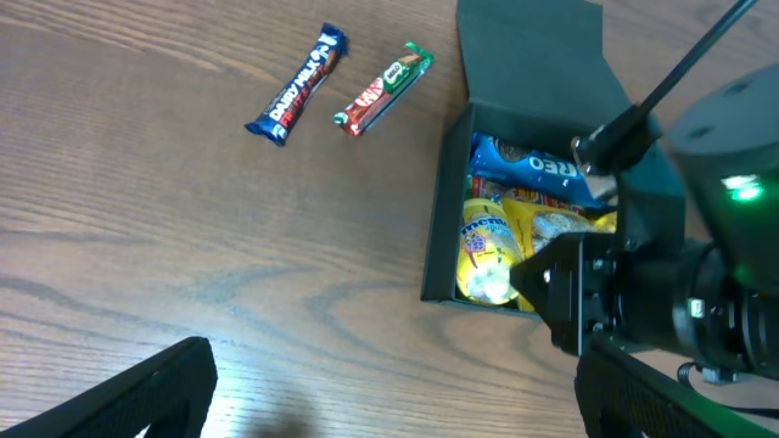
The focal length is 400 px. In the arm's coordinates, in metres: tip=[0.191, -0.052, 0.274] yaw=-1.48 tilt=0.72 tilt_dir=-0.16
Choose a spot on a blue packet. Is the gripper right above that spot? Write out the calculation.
Blue packet: pixel (515, 166)
Where the gripper would land: (324, 324)
Error right in the image ≈ 0.177 m
Error up in the image ≈ 0.154 m
Image right, in the arm's axes = (cos(yaw), sin(yaw)) = (cos(-1.48), sin(-1.48)) = (0.091, -0.996)
Image up, in the arm's axes = (-sin(yaw), cos(yaw)) = (0.996, 0.091)
Move = error right × image right + error up × image up = 0.177 × (0.091, -0.996) + 0.154 × (0.996, 0.091) = (0.169, -0.162) m
New position = tip + move = (0.191, -0.052) + (0.169, -0.162) = (0.360, -0.214) m
Length of the move = √(0.169² + (-0.162)²) = 0.234 m
Lined up (within 0.02 m)? 0.234 ≥ 0.02, so no
